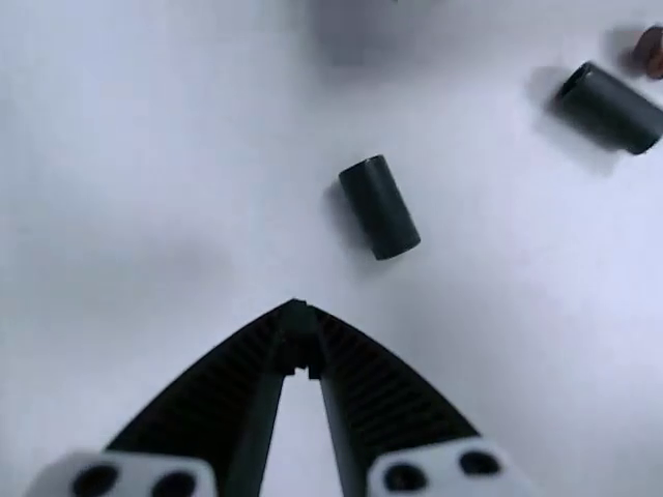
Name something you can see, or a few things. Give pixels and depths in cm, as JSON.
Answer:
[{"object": "loose black cylindrical sleeve", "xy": [379, 205], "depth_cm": 16.3}, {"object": "white bench", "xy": [125, 156], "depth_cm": 17.7}]

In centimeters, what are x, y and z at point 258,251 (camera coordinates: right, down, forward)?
(-2.8, 0.1, 17.8)

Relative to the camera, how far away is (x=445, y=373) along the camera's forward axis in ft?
0.590

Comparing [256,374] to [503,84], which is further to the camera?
[503,84]

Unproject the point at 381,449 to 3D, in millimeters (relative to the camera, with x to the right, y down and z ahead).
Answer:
(9, 35, 81)

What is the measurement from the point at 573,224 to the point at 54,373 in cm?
20.5

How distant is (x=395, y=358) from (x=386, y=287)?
0.074m

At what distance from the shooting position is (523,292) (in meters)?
0.179

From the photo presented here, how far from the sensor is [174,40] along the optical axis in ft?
0.579

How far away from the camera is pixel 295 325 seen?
0.118m

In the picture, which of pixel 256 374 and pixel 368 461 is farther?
pixel 256 374

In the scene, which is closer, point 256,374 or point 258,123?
point 256,374

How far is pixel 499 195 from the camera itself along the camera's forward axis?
17.8cm

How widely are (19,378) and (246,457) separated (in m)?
0.141

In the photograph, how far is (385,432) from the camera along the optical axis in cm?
8.4

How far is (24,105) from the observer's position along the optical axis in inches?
6.94

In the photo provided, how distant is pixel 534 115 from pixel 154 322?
0.538ft

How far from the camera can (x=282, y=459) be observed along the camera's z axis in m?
0.181
